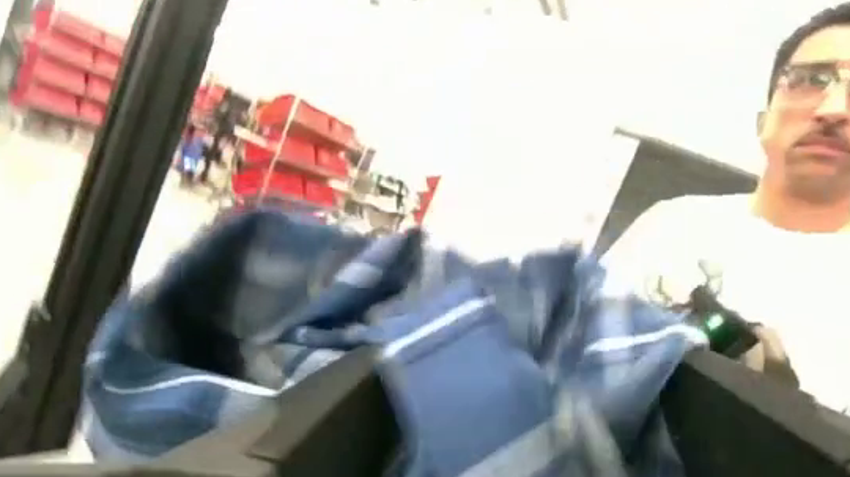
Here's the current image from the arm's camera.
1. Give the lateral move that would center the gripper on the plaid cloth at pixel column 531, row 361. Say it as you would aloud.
three millimetres left
